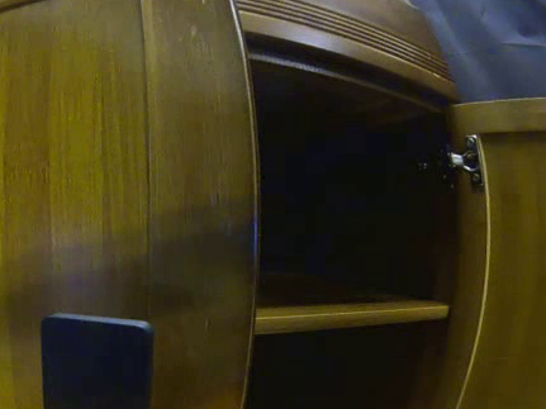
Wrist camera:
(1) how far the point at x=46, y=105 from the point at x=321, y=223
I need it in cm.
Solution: About 43.8 centimeters.
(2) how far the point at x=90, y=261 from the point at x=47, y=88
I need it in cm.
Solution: About 8.9 centimeters.
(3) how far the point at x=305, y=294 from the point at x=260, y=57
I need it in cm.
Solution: About 23.0 centimeters.
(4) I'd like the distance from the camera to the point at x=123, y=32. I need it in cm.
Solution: Approximately 16.0 centimeters.
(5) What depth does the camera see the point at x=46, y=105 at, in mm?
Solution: Approximately 150 millimeters.
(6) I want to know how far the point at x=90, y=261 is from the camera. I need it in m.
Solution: Approximately 0.147 meters.
